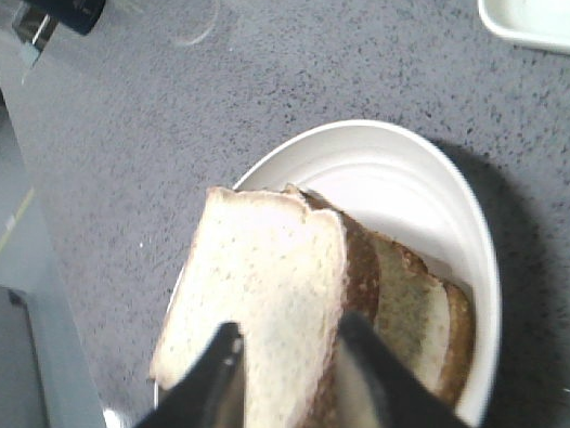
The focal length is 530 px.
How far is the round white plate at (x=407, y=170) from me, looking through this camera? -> The depth is 23.8 centimeters.
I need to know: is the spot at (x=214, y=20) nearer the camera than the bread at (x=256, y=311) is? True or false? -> False
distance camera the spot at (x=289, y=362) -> Approximately 18.7 centimeters.
